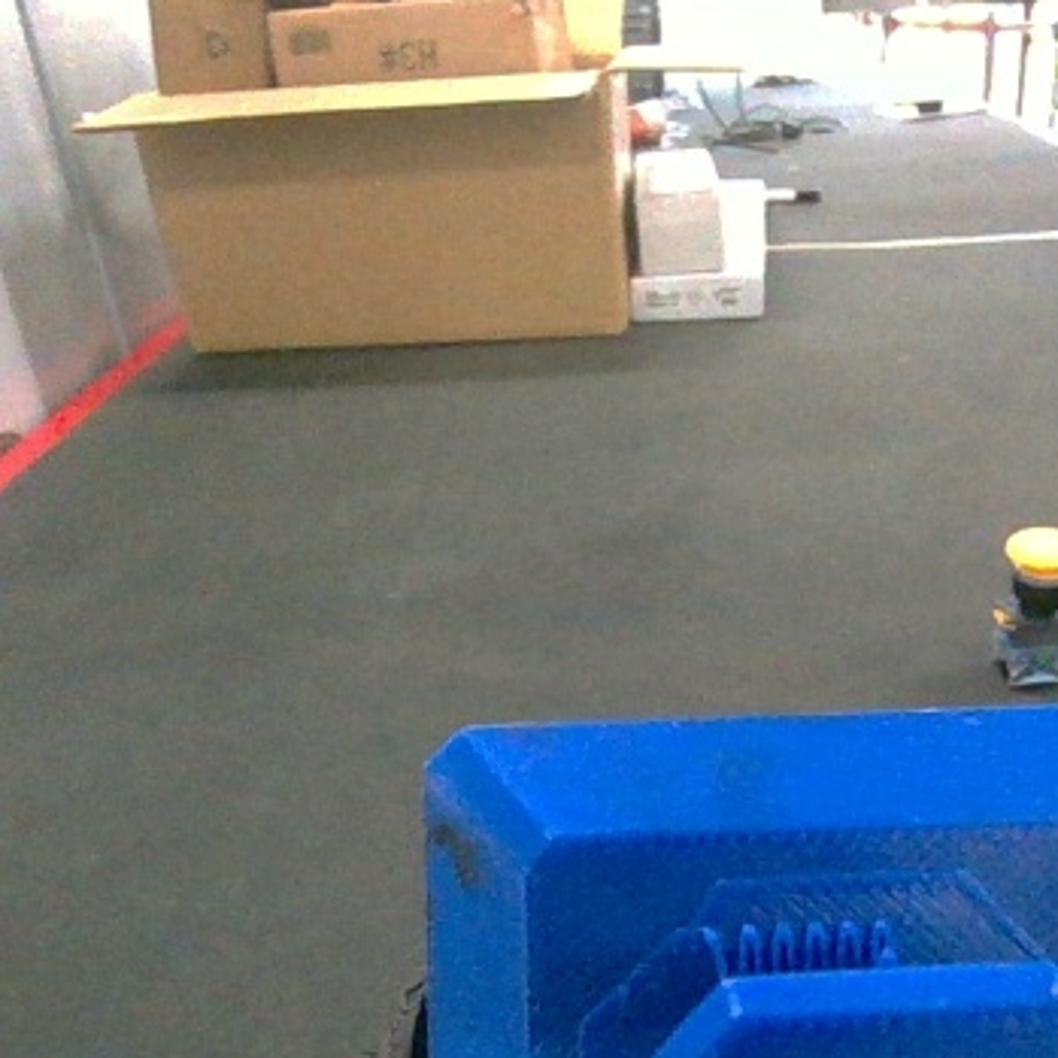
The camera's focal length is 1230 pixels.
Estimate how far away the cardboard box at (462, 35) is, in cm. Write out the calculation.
Physical size ~ 27.9 cm
Edge pixels: (274, 46), (565, 29)
Size in the image = sqrt((565 - 274)**2 + (46 - 29)**2) = 291 px
Distance from the camera = focal length * physical size / size in the image = 1230 * 27.9 / 291 = 117.9 cm
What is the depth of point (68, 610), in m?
0.82
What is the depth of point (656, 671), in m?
0.70
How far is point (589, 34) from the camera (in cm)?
135.4
